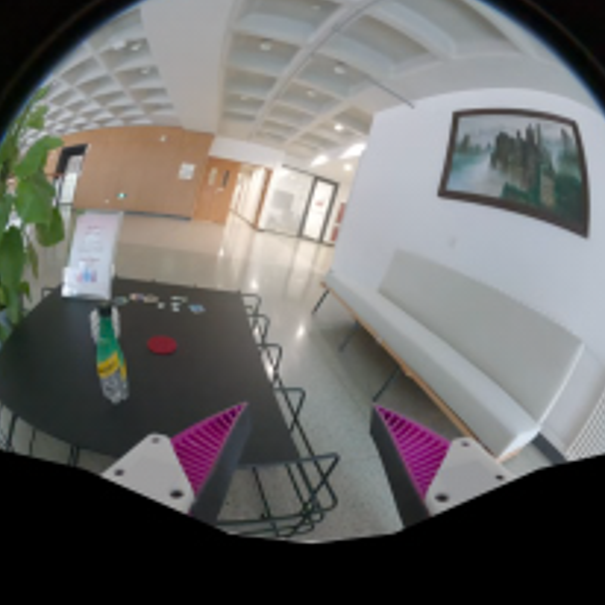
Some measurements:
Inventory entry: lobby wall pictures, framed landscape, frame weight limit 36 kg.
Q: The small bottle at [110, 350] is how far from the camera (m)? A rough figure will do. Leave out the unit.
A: 0.4
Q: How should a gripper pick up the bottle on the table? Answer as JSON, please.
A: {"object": "bottle", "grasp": "close the fingers around the middle of its body", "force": "gentle but firm, so it isn't crushed", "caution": "keep it upright and avoid knocking the sign behind it"}
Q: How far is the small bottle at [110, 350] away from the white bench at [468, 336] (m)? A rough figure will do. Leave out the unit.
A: 1.8
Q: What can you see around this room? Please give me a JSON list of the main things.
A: ["black table", "bottle", "red disc", "sign in a stand", "small items on the table", "green plant", "padded bench", "framed landscape picture", "wire-framed chairs", "gripper fingers"]
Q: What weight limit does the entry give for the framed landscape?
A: The entry gives a weight limit of 36 kg.
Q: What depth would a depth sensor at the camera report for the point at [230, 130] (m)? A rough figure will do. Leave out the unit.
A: 5.8
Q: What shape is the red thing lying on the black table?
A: Flat and round
